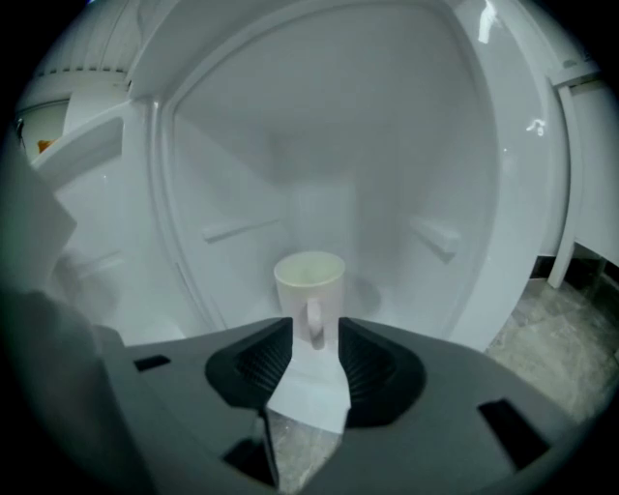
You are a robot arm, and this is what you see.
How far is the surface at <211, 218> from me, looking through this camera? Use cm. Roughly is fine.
15 centimetres

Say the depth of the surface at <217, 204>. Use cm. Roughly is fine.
16 centimetres

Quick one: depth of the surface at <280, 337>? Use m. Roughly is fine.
0.09 metres

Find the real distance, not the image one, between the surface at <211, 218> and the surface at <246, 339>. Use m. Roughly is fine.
0.15 metres

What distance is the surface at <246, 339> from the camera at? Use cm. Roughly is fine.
6 centimetres

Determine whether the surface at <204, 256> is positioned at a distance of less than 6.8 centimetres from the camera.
no

